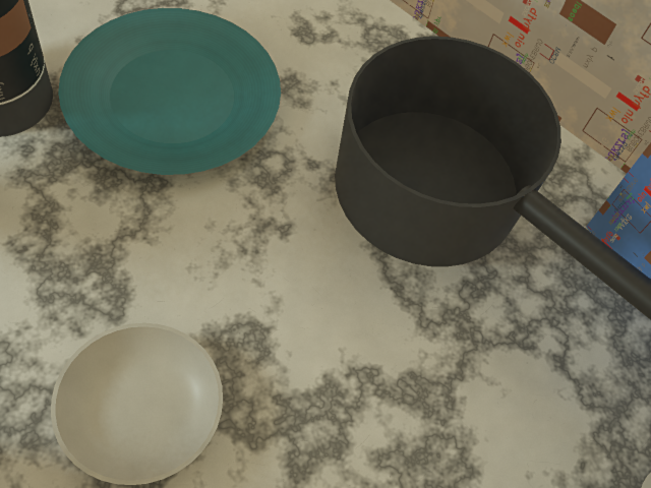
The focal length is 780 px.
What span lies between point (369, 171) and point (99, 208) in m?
0.226

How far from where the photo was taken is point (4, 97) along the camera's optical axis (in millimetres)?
626

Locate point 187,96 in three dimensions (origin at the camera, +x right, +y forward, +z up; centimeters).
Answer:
(-12.4, 70.4, 13.3)

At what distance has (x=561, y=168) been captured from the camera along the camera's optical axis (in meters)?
0.718

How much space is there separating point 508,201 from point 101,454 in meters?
0.338

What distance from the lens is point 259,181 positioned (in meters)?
0.671

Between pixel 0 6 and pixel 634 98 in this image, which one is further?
pixel 634 98

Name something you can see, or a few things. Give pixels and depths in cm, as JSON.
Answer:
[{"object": "bowl", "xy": [136, 404], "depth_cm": 55.7}, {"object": "plate", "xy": [169, 90], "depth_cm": 70.5}, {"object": "pot", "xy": [459, 153], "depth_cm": 70.8}]

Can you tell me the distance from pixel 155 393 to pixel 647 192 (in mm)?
404

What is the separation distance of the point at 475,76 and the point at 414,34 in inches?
5.15

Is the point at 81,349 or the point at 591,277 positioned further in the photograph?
the point at 591,277

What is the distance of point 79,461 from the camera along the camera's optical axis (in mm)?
516

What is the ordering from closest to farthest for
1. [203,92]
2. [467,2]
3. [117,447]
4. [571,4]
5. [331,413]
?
[117,447], [331,413], [203,92], [571,4], [467,2]

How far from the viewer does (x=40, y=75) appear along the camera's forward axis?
2.125ft

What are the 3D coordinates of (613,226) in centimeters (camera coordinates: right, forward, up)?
(24.2, 65.7, 1.5)

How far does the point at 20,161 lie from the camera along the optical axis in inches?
25.72

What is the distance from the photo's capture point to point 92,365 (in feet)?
1.835

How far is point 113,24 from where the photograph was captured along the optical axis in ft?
2.367
